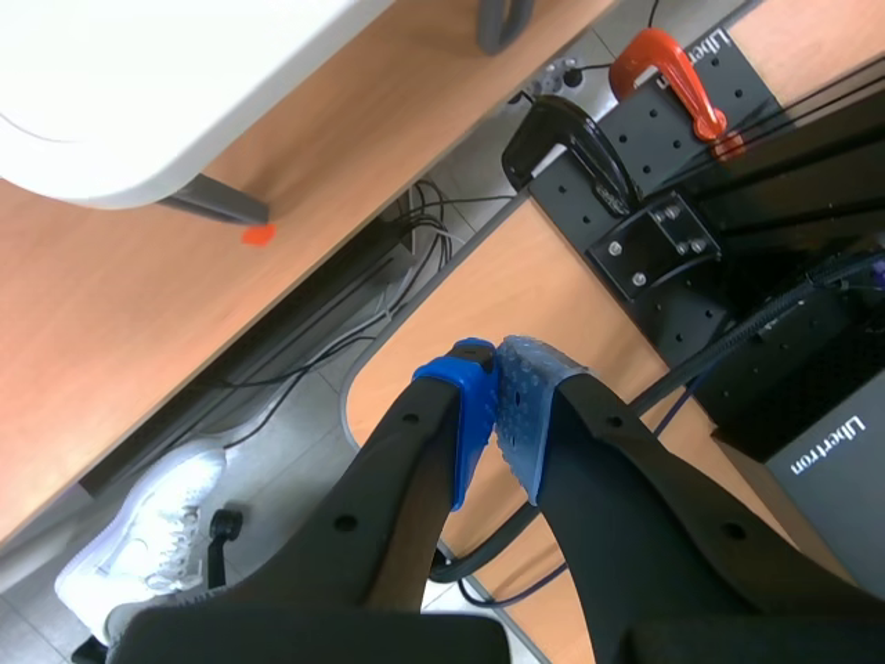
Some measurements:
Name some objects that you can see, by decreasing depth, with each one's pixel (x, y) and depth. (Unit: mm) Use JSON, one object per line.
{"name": "white sneaker", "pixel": [145, 552], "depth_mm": 653}
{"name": "orange sticker", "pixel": [257, 235], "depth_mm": 441}
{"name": "black metal bracket", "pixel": [664, 240], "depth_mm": 410}
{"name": "red clamp", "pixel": [651, 47], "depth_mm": 405}

